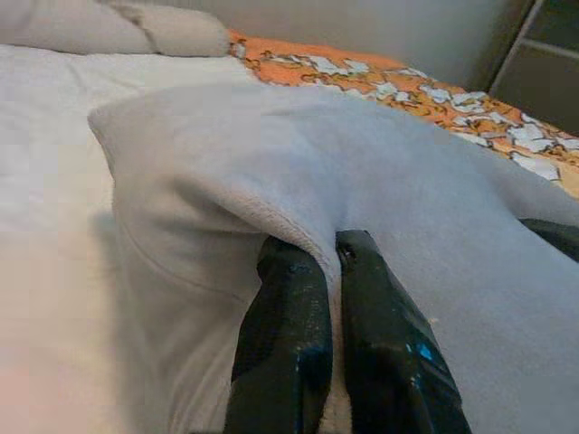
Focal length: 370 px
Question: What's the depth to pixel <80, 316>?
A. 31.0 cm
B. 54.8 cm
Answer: A

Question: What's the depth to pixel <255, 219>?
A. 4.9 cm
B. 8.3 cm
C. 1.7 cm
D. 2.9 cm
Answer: B

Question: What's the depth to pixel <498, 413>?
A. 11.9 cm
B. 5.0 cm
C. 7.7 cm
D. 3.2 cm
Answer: C

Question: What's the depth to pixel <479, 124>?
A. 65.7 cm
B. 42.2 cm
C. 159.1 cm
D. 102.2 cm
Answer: D

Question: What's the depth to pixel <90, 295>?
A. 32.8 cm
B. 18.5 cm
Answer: A

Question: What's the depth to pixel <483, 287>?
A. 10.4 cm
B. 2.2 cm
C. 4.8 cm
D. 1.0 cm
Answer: A

